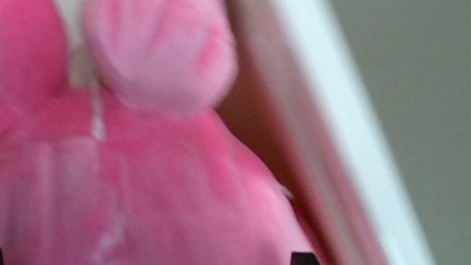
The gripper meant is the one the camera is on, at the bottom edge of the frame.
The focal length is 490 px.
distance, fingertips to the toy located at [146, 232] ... 0.6 inches
